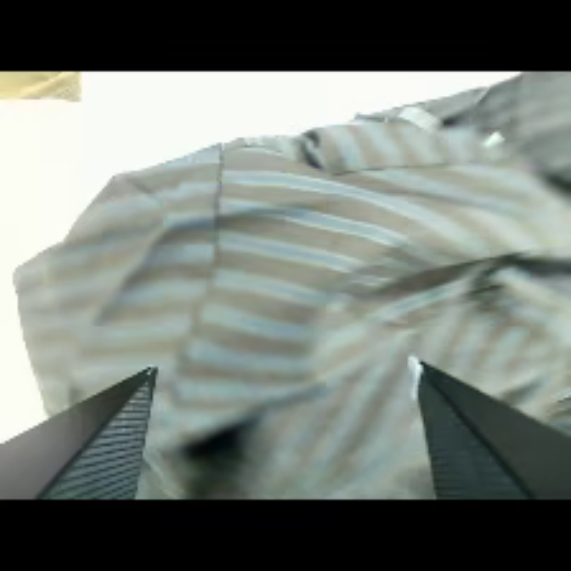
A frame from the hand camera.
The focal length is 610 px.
The depth of point (169, 113) is 12.4in.
From where the picture was taken, point (70, 123) is about 12.3in away.
Point (266, 121) is at a depth of 12.6in.
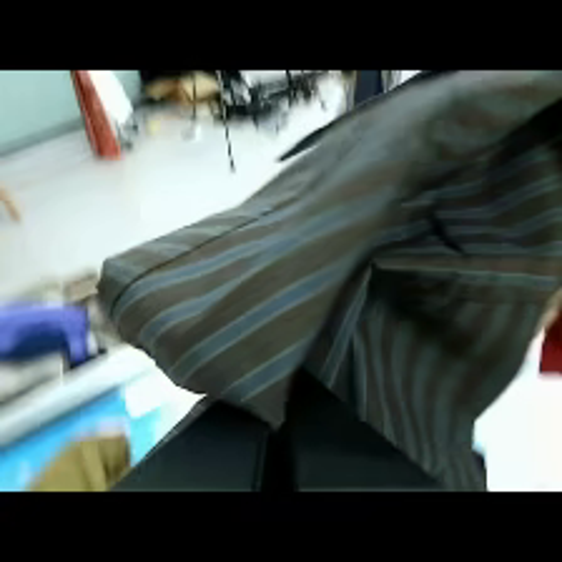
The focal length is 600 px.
The depth of point (538, 452) is 28.0in.
From where the picture was taken, point (161, 402) is about 36.6in away.
Point (109, 380) is at a depth of 39.6in.
